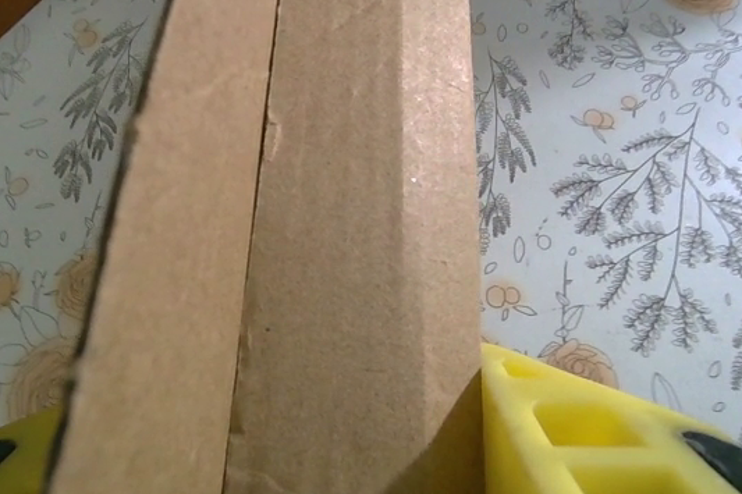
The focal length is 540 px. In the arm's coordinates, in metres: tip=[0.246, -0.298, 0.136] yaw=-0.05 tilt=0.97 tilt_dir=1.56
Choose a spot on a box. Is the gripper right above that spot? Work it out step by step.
Box: at (280, 359)
Where the gripper would land: (346, 377)
Offset right in the picture: about -0.007 m
Offset up in the picture: about -0.001 m
Picture right, in the arm's axes = (cos(yaw), sin(yaw)) = (cos(-0.05), sin(-0.05)) = (0.999, -0.050)
Picture up, in the arm's axes = (-sin(yaw), cos(yaw)) = (0.050, 0.999)
Move = offset right * picture right + offset up * picture up = -0.007 * (0.999, -0.050) + (-0.001) * (0.050, 0.999) = (-0.007, -0.001) m
Target = tip + move = (0.246, -0.298) + (-0.007, -0.001) = (0.239, -0.299) m
Length of the move = sqrt((-0.007)^2 + (-0.001)^2) = 0.007 m
Lined up (within 0.02 m)? 0.007 < 0.02, so yes
